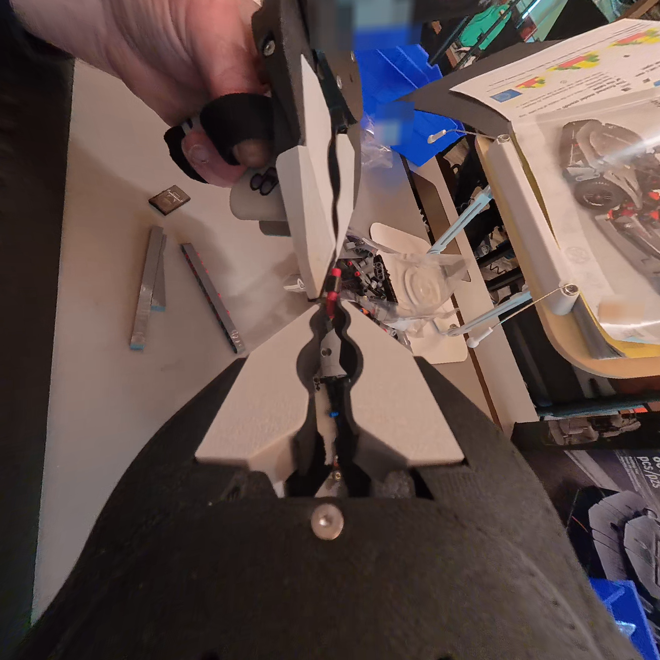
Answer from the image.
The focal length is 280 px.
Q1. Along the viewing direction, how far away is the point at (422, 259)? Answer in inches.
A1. 17.7 inches

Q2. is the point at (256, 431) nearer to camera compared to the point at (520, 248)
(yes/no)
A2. yes

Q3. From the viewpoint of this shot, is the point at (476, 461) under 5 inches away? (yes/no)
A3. yes

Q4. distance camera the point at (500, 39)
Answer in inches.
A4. 87.3 inches

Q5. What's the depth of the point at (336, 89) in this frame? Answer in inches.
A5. 5.7 inches

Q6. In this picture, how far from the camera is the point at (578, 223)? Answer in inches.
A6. 10.3 inches

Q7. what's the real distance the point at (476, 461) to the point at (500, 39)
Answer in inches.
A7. 136.1 inches

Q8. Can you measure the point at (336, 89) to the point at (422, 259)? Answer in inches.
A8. 13.3 inches

